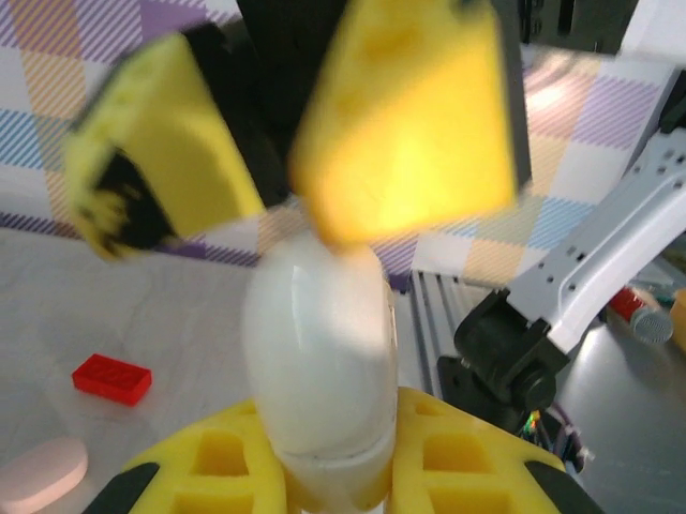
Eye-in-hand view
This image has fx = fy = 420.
Give an estimate of the distance between the white charging case at <323, 354> and the spot at pixel <149, 118>. Answer in inches. Just the number.
2.9
Let me know the depth of the white charging case at <323, 354>. Answer in inches. Just the number.
2.3
Tell me whether the spot at pixel <149, 118> is closer to the camera than the spot at pixel <581, 386>. Answer yes or no.
yes
Does the spot at pixel <595, 262> fall at a range of less than 8 inches from the camera? Answer yes or no.
no
Give me the range from the camera to the spot at pixel <486, 180>. Answer in inches. Just the number.
2.6
What's the camera depth reading for the spot at pixel <401, 327>? Answer in inches. Just the number.
22.6
Need the closer of the spot at pixel <414, 255> and the spot at pixel <220, 142> to the camera.
spot at pixel <220, 142>
